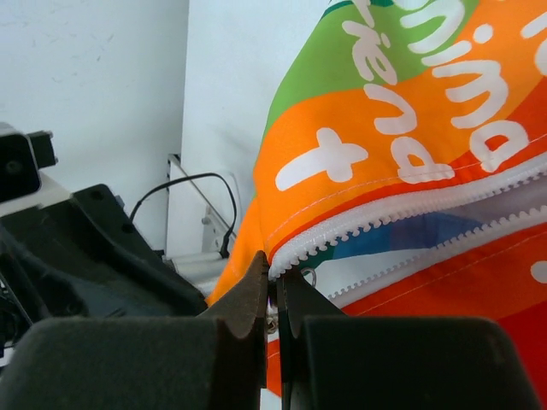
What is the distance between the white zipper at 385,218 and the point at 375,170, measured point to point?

Roughly 19 millimetres

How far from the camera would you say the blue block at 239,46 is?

No blue block in this image

